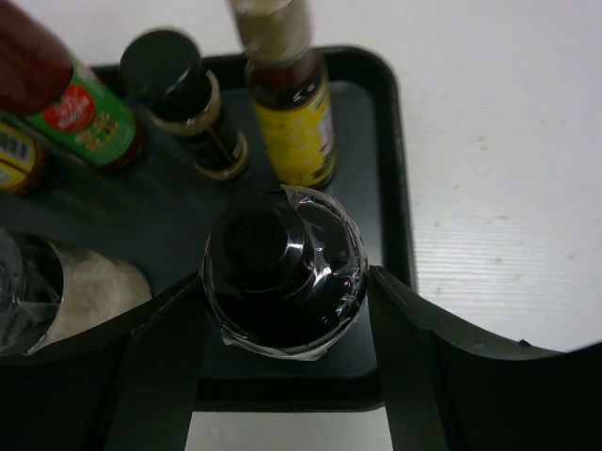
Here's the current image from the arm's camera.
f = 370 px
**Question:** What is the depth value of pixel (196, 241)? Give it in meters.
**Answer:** About 0.259 meters.

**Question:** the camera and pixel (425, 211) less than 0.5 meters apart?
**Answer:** yes

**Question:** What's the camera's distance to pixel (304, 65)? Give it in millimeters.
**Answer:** I'd estimate 147 millimeters.

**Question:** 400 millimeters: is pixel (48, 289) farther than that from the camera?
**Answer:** no

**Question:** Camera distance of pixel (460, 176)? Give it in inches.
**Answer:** The depth is 10.0 inches.

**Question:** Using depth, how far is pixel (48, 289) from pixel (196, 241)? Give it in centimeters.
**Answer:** That's roughly 10.9 centimeters.

